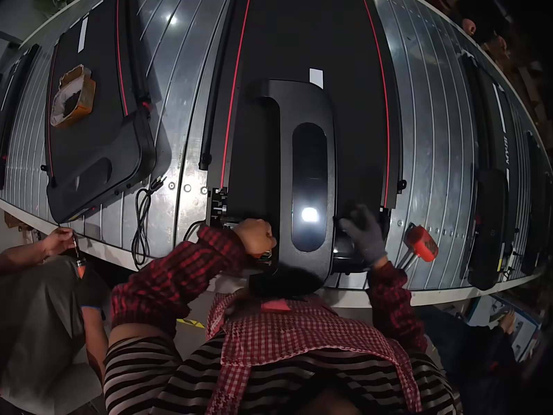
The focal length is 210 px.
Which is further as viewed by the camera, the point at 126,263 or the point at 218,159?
the point at 126,263

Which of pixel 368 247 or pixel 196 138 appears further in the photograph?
pixel 196 138

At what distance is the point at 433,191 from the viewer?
1.917ft

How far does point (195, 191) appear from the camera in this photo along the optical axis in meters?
0.56

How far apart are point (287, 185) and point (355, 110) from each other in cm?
27.1

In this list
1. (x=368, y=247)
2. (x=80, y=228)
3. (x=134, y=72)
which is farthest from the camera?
(x=80, y=228)

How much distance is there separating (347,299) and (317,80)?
2.082 ft

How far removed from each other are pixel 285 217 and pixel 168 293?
265mm

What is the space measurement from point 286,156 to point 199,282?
0.29 metres

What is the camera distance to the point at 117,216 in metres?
0.54

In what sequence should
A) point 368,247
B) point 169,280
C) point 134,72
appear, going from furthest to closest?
1. point 134,72
2. point 368,247
3. point 169,280

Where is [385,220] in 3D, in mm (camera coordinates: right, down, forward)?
(288, 31, 506)

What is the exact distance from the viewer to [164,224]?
55.9cm

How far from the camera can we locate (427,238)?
0.53 meters

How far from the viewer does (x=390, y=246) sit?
61.0 centimetres

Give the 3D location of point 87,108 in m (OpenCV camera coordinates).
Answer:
(-0.545, -0.307, 0.388)

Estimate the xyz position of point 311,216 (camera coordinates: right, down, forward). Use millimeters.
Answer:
(74, 18, 441)

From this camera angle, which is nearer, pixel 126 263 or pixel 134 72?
pixel 134 72

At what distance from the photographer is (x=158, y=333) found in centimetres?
20.4

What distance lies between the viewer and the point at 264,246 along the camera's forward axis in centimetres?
37.0

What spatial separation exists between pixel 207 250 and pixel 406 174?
61.6cm

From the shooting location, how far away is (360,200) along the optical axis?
47.9 cm

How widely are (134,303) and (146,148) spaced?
0.41 meters
